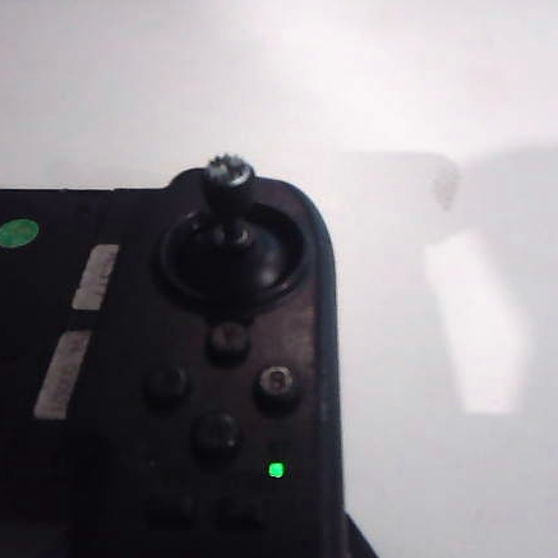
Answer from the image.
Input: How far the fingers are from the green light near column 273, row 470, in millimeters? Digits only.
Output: 18
